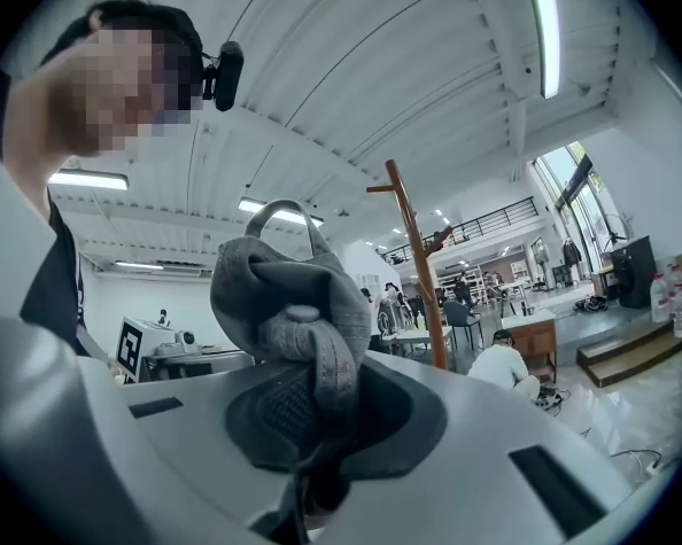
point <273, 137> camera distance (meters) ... 1.2
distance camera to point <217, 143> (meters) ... 1.2
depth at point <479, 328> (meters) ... 2.2
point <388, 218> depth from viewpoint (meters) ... 3.0
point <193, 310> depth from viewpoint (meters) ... 3.7
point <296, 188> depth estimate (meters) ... 2.1
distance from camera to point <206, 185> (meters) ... 1.6
